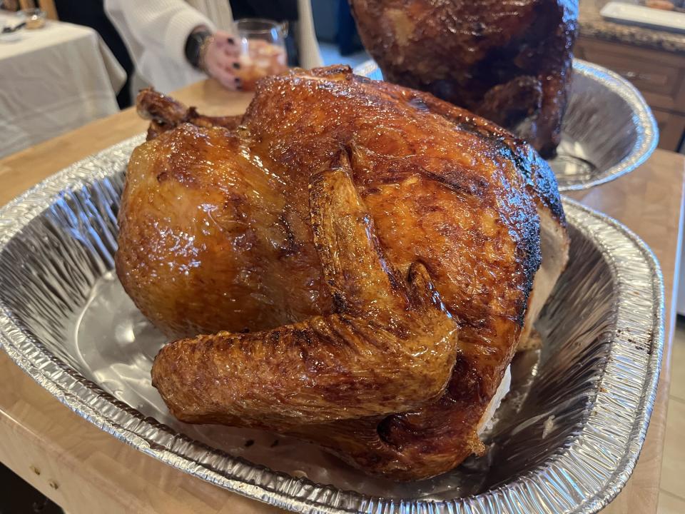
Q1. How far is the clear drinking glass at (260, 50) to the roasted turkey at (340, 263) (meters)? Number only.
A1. 0.572

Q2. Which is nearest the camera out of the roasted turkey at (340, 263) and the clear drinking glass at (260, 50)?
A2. roasted turkey

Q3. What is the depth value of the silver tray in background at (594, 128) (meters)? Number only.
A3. 0.918

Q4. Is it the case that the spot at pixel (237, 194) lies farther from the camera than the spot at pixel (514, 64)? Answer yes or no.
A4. no

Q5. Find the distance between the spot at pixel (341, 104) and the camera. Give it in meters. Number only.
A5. 0.577

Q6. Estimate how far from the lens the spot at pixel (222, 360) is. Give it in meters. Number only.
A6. 0.520

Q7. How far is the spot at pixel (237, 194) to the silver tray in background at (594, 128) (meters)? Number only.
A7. 0.536

